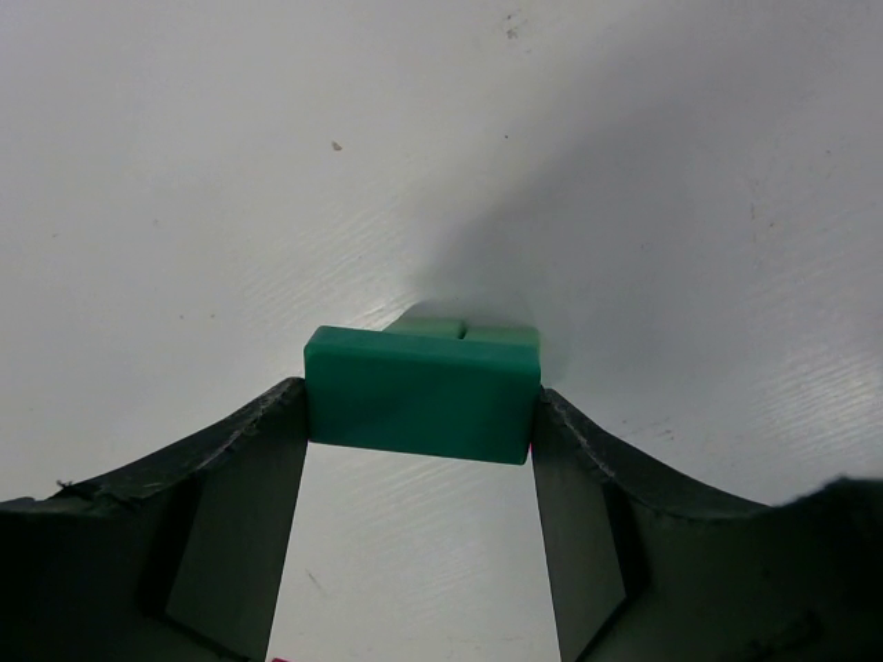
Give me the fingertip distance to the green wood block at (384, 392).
1.2 cm
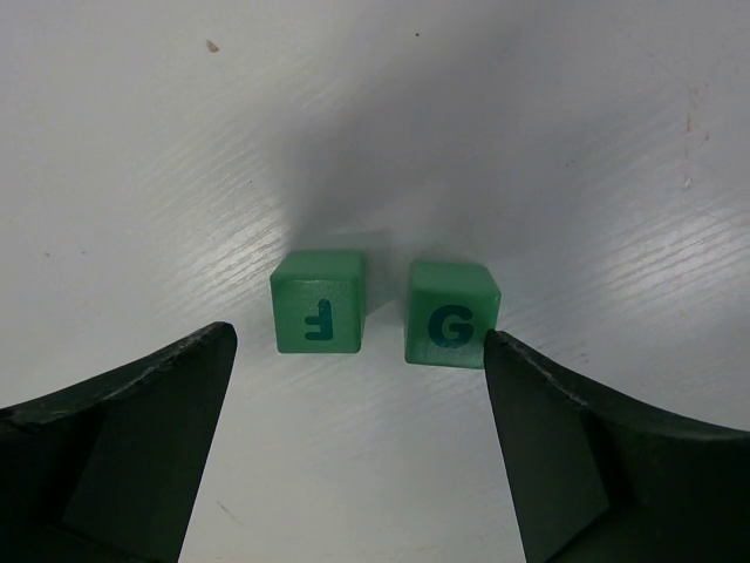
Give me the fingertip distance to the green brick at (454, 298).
3.4 cm
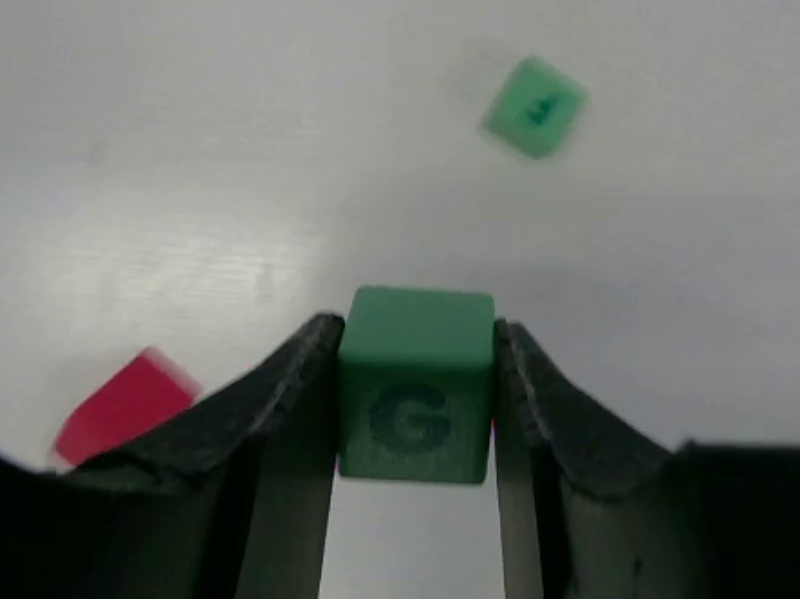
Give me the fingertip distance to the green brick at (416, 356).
2.3 cm
